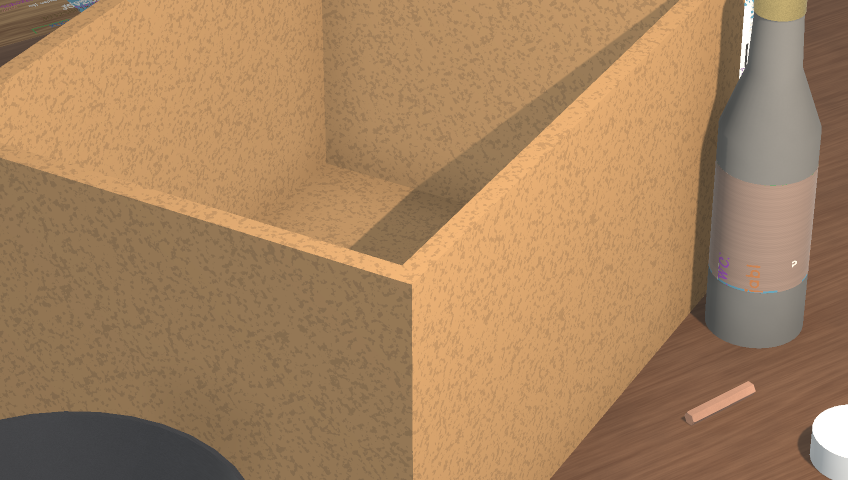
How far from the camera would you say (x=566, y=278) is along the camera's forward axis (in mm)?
1337

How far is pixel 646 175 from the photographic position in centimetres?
140.4

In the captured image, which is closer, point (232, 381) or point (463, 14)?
point (232, 381)

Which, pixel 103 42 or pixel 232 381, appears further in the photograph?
pixel 103 42

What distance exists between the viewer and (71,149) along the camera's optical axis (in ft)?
4.611

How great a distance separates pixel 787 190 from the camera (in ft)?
4.743

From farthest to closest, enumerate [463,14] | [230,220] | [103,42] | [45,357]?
[463,14] > [103,42] > [45,357] > [230,220]

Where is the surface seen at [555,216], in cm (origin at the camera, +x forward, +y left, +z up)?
(130.0, -6.9, 1.2)

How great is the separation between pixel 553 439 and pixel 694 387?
0.125 meters

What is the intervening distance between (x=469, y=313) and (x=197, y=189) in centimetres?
35.6

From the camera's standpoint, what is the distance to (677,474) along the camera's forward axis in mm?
1399

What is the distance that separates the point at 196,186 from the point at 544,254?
31.7 centimetres

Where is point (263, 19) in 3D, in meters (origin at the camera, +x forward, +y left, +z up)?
(1.558, 0.101, 0.138)

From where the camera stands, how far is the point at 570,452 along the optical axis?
1.414 metres

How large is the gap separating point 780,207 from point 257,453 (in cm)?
36.6

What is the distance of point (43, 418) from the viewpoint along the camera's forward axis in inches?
49.37

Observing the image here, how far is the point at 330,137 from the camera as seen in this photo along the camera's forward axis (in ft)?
5.485
